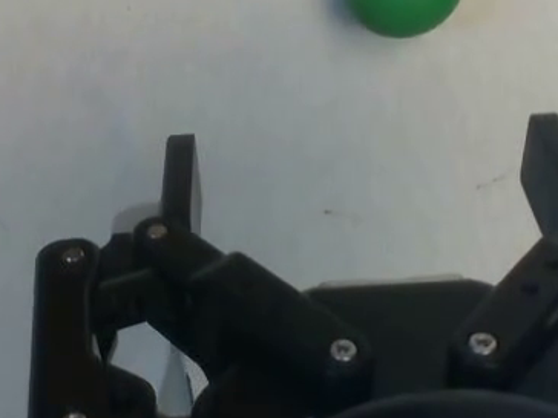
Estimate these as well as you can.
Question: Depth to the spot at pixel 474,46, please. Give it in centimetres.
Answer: 39.2 cm

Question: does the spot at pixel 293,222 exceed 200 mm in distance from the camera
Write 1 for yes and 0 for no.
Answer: 1

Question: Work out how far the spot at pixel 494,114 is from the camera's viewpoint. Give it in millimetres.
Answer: 408 mm

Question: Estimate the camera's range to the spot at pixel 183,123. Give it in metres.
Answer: 0.404 m

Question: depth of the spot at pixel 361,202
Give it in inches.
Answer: 16.9 in

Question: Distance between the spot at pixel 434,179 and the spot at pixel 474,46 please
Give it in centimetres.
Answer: 6.3 cm

